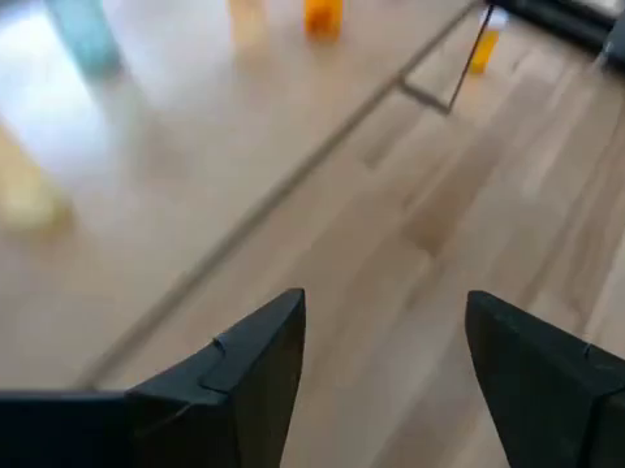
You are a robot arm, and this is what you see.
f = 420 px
- Would you say the orange bottle located at (328, 27) is left or right of the gripper?
= left
- how much further does the gripper need to advance to be level with the orange bottle located at (328, 27)
(Unit: cm) Digits only.
= 18.6
- From the gripper's perspective, how far above or below its aim is the orange bottle located at (328, 27)? (Unit: cm) Digits only. Use signs: + is up.
= 8.8
